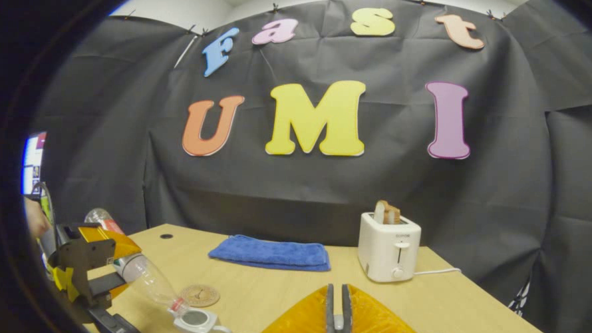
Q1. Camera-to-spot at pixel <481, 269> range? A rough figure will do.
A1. I'd estimate 457 millimeters.

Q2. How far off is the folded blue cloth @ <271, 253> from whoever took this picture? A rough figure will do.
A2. Close to 652 millimeters.

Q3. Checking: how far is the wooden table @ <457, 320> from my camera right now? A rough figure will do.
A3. It's 220 millimeters away.

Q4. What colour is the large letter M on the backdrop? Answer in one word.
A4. Yellow

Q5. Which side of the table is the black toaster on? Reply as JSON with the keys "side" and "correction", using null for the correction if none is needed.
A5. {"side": "right", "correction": "The toaster is white, not black."}

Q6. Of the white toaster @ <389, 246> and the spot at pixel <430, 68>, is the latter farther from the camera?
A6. Yes.

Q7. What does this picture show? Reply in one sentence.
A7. A wide-angle view from a gripper shows a table with a toaster, a folded cloth and a clear bottle-like object on it, in front of a dark backdrop decorated with colourful letters.

